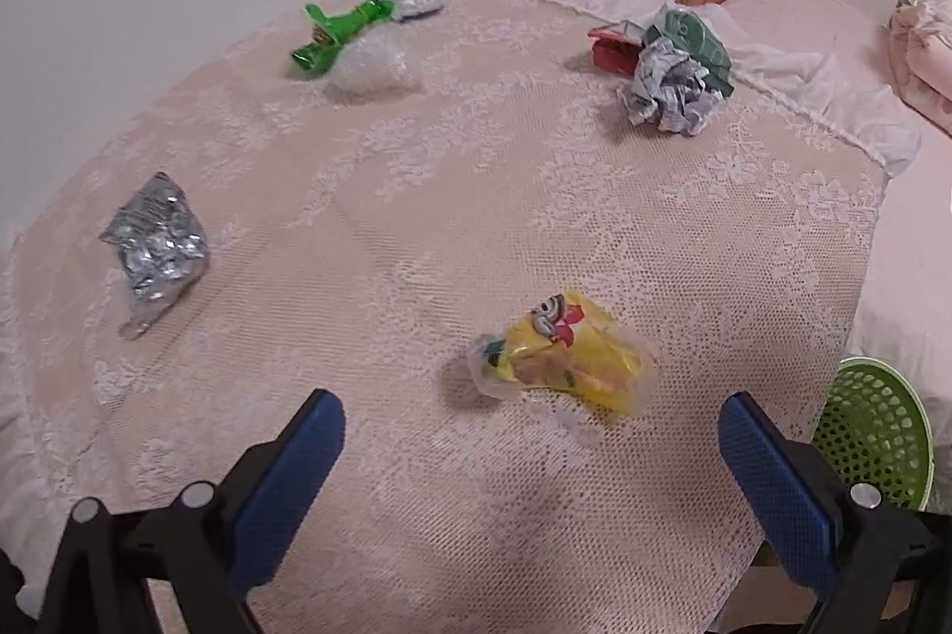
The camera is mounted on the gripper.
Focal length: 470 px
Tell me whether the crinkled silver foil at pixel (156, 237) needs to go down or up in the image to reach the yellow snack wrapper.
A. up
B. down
B

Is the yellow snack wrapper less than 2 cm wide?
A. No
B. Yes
A

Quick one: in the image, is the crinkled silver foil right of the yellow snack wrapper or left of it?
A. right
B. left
B

